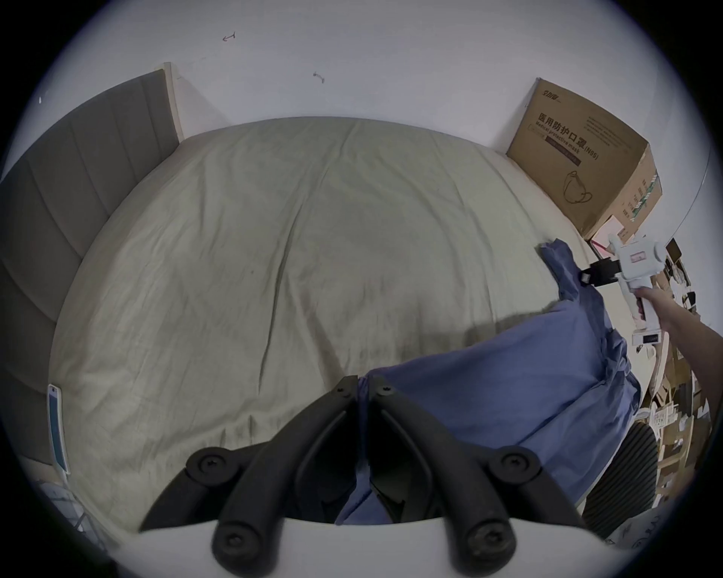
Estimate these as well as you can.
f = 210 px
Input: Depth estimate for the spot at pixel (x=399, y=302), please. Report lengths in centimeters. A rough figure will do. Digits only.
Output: 23
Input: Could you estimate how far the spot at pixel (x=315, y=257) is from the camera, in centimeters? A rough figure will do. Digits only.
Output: 25
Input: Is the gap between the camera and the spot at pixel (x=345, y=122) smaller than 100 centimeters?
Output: yes
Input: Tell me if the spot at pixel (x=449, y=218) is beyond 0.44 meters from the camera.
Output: no
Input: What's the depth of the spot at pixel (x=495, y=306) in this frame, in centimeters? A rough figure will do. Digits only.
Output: 24
